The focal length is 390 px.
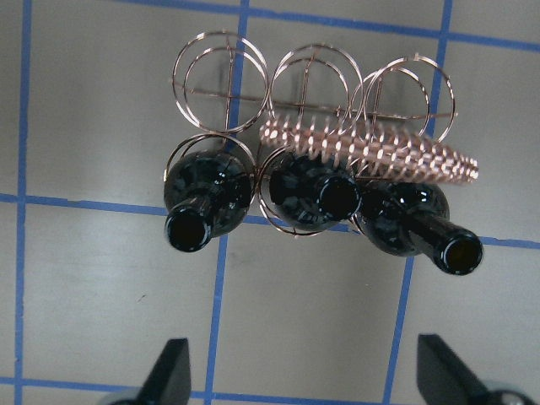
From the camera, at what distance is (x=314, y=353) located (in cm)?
51.1

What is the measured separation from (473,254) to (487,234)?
0.306 metres

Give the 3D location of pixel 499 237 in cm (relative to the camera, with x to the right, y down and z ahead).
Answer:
(28.9, 4.8, 49.9)

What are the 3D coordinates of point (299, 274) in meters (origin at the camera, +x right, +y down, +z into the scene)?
(0.032, 0.095, 0.494)

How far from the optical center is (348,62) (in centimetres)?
45.8

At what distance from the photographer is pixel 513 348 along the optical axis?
523mm

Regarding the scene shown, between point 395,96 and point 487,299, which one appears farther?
point 487,299

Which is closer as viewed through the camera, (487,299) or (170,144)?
(170,144)

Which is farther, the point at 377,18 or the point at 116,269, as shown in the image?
the point at 116,269

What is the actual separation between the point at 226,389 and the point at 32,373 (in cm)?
25.0

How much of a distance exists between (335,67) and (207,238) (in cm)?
31.0

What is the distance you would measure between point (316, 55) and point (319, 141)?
0.336m

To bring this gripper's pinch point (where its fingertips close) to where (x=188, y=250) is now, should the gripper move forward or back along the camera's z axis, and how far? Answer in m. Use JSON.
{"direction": "forward", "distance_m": 0.068}

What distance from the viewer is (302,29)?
0.450 metres

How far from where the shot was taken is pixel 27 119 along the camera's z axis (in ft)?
1.484

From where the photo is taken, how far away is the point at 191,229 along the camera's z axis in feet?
0.733

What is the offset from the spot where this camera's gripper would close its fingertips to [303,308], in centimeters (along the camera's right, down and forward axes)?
(2.6, 7.9, 34.1)

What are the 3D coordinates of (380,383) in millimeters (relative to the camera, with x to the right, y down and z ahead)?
(141, 246, 521)

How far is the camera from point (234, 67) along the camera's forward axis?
17.84 inches

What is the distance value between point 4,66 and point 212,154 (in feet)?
1.030

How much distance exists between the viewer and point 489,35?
461 millimetres

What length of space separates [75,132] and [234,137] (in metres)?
0.186

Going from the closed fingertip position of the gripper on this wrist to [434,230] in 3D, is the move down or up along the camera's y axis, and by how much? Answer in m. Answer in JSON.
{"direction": "up", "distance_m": 0.040}

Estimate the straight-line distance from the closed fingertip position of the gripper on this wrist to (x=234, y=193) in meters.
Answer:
0.161

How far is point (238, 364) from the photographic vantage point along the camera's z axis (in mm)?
508
